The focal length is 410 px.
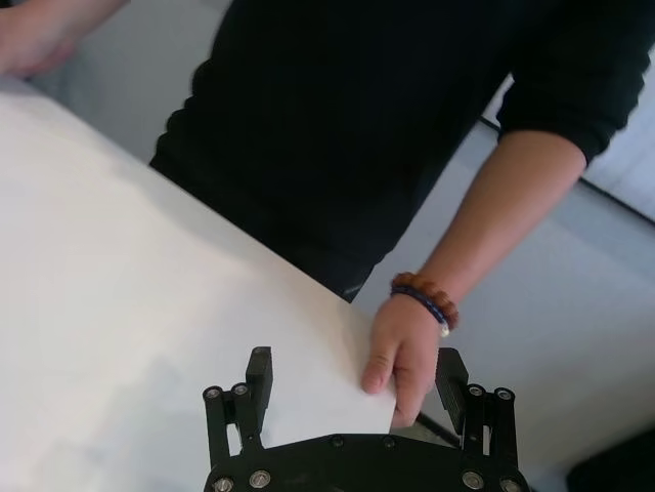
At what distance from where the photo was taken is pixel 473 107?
0.47 m

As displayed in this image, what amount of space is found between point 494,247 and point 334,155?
212 mm

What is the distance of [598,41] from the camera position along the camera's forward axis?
40.0 cm

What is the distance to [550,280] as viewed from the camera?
1209 millimetres

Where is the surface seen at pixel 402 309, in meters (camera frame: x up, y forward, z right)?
(-0.055, 0.363, 0.068)

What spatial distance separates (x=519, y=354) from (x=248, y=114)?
120.0cm

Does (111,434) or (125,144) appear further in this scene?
(125,144)

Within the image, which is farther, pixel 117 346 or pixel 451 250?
pixel 451 250

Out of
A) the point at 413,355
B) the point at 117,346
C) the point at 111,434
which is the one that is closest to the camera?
the point at 111,434

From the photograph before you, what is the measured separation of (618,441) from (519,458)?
318mm

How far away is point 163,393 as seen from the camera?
24.2 cm

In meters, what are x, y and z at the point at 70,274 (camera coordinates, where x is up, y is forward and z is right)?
(-0.018, 0.281, -0.181)

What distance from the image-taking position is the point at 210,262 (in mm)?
372

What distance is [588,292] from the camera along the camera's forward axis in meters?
1.19

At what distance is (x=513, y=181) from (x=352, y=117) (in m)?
0.19

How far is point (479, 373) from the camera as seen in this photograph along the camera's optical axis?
1.38 m

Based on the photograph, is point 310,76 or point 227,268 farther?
point 310,76

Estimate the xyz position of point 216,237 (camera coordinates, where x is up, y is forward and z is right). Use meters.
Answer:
(0.011, 0.413, -0.113)

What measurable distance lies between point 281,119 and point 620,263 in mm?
1119

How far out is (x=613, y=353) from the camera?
1.22m

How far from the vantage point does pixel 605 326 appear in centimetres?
120.3

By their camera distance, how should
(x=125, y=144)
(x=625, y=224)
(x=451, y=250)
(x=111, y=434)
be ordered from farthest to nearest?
(x=125, y=144), (x=625, y=224), (x=451, y=250), (x=111, y=434)

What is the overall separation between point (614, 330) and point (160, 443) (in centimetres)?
137.6
